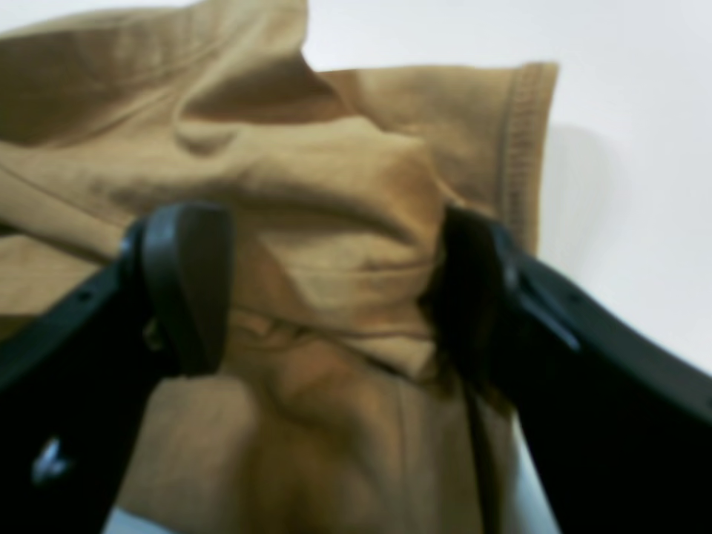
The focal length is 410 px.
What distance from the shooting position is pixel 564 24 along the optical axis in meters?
0.136

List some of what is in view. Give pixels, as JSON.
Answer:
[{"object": "t-shirt", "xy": [302, 171]}]

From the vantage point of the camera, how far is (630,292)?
118 millimetres

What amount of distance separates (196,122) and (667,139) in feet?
0.458

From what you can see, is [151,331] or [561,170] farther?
[561,170]

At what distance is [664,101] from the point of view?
0.126m

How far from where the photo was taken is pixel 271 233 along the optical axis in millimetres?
108

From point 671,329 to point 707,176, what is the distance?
4.6cm

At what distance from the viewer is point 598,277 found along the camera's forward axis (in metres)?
0.120

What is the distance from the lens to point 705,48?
0.127m

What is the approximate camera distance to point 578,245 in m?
0.122

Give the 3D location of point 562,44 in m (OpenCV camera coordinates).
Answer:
(0.067, -0.072, 0.135)

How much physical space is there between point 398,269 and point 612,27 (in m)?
0.110

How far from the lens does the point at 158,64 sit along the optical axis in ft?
0.410

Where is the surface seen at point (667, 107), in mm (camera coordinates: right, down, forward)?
(93, -48, 126)

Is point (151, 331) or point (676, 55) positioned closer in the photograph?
point (151, 331)

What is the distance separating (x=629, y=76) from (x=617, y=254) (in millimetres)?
57

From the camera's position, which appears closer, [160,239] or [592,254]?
[160,239]
